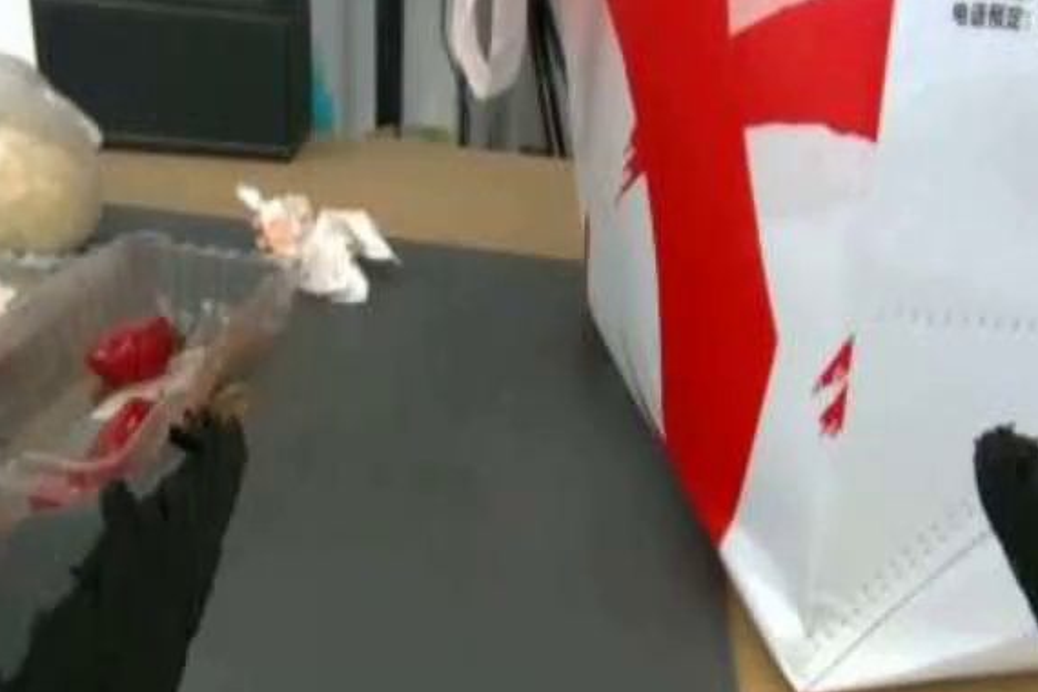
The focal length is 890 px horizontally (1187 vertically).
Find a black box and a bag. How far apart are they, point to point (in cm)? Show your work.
Black box: pixel (181, 68), depth ≈ 75.1 cm
Bag: pixel (987, 104), depth ≈ 24.3 cm
Gap across the image ≈ 45.9 cm
Depth gap = 75.1 - 24.3 = 50.8 cm
Straight-line distance = sqrt(gap across the image^2 + depth gap^2) = sqrt(45.9^2 + 50.8^2) = 68.5 cm
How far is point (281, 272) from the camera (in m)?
0.453
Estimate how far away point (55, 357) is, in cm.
40.8
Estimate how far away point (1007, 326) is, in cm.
25.9
